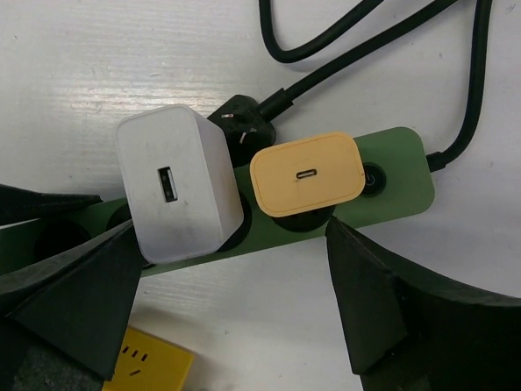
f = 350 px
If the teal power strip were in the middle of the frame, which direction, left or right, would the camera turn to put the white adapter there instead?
left
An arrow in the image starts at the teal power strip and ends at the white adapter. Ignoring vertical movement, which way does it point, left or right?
left
